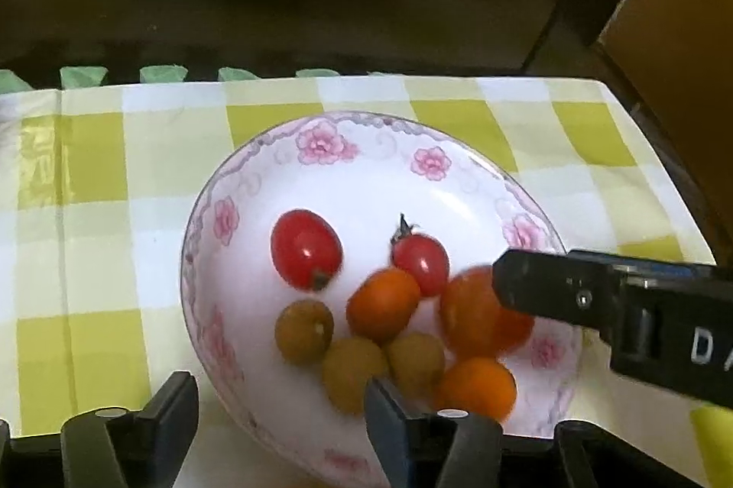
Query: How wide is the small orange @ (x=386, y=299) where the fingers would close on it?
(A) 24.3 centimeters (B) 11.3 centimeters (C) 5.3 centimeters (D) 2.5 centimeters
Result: (D)
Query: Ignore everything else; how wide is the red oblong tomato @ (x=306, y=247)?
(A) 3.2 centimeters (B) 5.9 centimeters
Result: (A)
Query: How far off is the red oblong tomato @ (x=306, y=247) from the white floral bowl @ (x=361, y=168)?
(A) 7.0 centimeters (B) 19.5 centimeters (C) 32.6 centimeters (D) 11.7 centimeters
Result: (A)
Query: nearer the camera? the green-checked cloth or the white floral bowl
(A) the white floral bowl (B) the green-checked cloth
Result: (B)
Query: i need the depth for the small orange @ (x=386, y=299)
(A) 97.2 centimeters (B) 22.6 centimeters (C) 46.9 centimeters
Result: (B)
